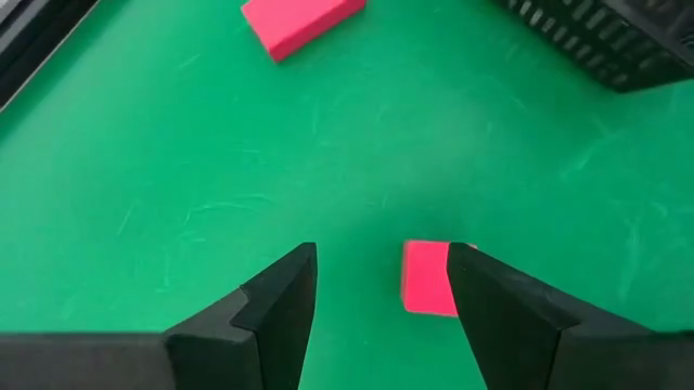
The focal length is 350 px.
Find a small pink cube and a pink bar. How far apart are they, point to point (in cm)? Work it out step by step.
Small pink cube: pixel (426, 277), depth ≈ 17.5 cm
Pink bar: pixel (300, 22), depth ≈ 18.6 cm
Difference across the image ≈ 14.8 cm
Depth difference = 18.6 - 17.5 = 1.1 cm
Total distance = √(difference across the image² + depth difference²) = √(14.8² + 1.1²) = 14.8 cm
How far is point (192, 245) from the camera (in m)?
0.196
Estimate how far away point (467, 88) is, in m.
0.192
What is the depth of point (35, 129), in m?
0.211
